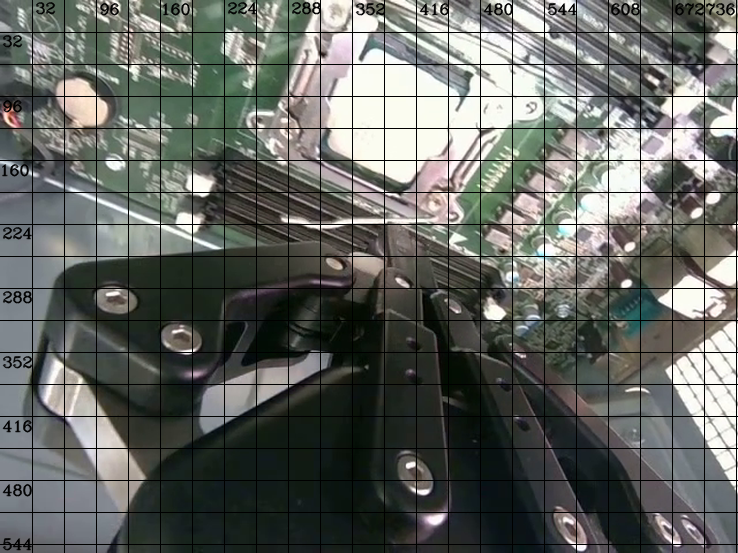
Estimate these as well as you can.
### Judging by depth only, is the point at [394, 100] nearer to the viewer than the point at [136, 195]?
yes

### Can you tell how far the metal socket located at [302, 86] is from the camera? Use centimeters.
17.5

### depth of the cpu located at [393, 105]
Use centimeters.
17.5

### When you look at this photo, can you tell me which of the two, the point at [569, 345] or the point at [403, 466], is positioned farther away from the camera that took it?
point at [569, 345]

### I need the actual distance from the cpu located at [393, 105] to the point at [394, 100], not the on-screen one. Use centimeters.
0.2

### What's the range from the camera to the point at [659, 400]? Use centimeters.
21.0

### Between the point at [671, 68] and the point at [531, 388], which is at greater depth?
point at [671, 68]

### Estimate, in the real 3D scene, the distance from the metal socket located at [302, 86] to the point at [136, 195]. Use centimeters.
9.9

